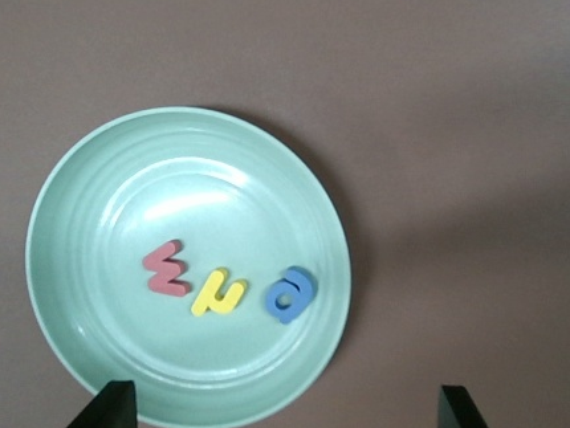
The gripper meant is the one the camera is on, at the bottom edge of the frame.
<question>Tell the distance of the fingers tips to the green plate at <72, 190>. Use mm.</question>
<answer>The gap is 221mm.</answer>
